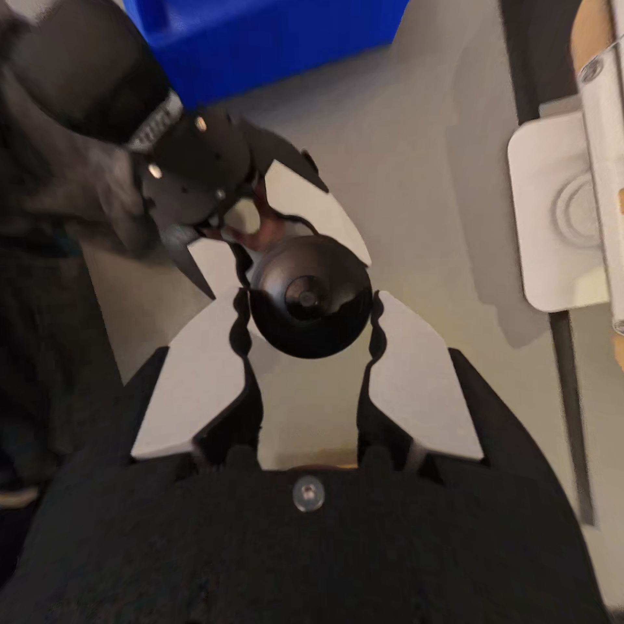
1. From where this photo was taken, how far away is the spot at (x=168, y=15), in cm? A rough figure will do. Answer in JSON.
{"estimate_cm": 32}
2. Please report the distance between the lens and the lid @ (x=310, y=304). Report lengths in cm. A rough figure will do. Answer in JSON.
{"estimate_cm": 12}
3. Estimate the distance that separates the spot at (x=87, y=76) and the blue bin @ (x=263, y=44). Report lengths in cm. A rough figure will do. Answer in JSON.
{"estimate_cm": 26}
4. Compare the depth of the spot at (x=384, y=613) and the blue bin @ (x=263, y=44). Which is farther? Answer in JSON.
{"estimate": "blue bin @ (x=263, y=44)"}
5. Estimate depth: the spot at (x=461, y=118). Report lengths in cm. A rough figure will do. Answer in JSON.
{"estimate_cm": 31}
